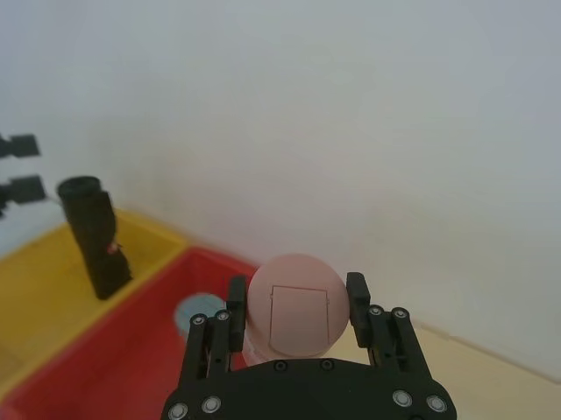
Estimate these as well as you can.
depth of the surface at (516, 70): 227 mm
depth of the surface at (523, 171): 257 mm
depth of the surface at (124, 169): 525 mm
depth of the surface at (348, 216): 350 mm
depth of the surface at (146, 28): 371 mm
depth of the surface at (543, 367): 336 mm
